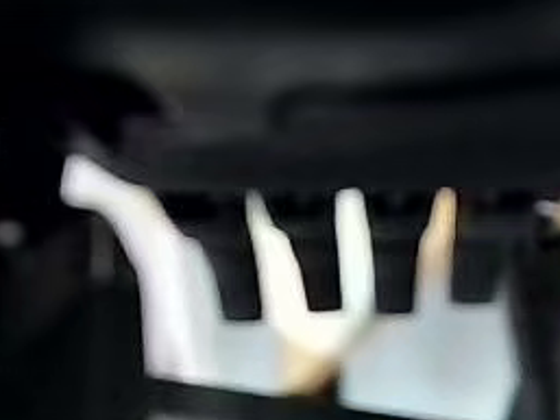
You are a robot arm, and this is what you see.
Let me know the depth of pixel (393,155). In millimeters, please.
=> Relative to the camera, pixel (393,155) sits at a depth of 69 mm.
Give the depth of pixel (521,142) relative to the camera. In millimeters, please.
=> Looking through the camera, pixel (521,142) is about 66 mm away.
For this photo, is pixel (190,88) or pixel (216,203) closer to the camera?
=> Comparing how far pixel (190,88) and pixel (216,203) are from the camera, the nearer is pixel (190,88).
